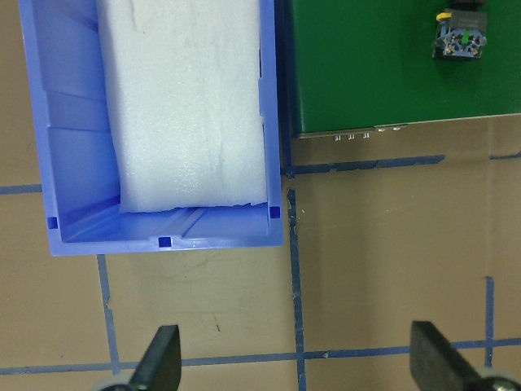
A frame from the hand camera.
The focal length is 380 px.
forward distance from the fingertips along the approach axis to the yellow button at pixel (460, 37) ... 21.2 cm
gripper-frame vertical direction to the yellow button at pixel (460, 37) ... up
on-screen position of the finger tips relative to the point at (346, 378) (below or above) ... above
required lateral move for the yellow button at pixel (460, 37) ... right
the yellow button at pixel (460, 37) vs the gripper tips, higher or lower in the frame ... higher
